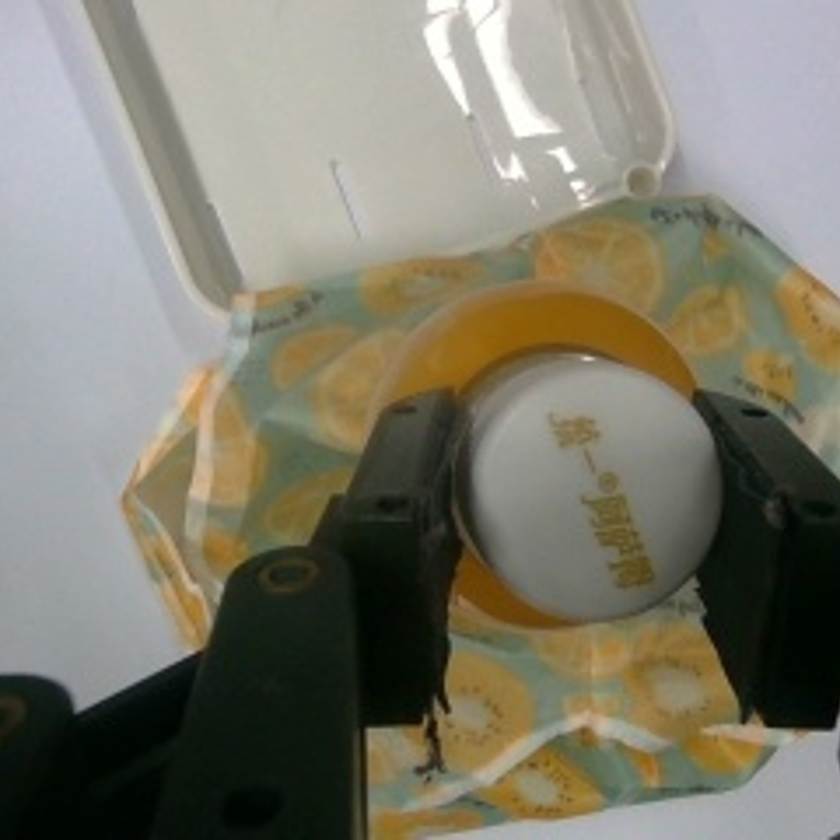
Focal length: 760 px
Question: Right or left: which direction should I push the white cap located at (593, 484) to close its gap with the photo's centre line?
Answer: left

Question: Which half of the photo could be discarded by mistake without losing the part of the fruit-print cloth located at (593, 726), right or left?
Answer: left

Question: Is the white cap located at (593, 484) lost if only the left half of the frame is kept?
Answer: yes

